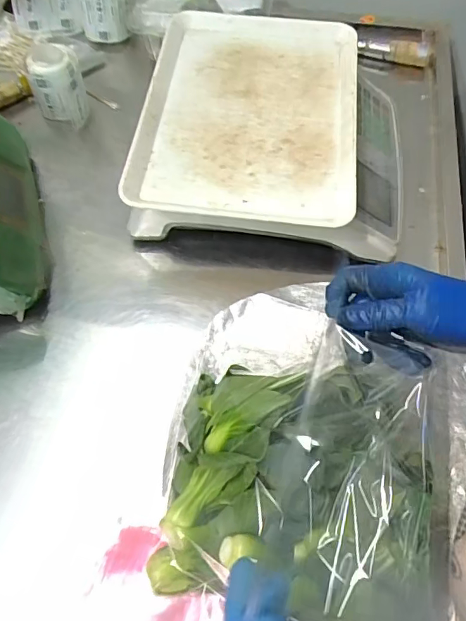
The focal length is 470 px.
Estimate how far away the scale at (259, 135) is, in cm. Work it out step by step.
Opposite edges: (121, 172), (400, 171)
Real span: about 29.1 cm
Span in the image = sqrt((400 - 121)^2 + (172 - 171)^2) = 279 px
Distance from the camera = focal length * real span / span in the image = 470 * 29.1 / 279 = 49.0 cm
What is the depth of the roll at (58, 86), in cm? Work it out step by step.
Opposite edges: (52, 43), (75, 129)
Real span: about 10.6 cm
Span in the image = sqrt((75 - 52)^2 + (129 - 43)^2) = 89 px
Distance from the camera = focal length * real span / span in the image = 470 * 10.6 / 89 = 56.0 cm
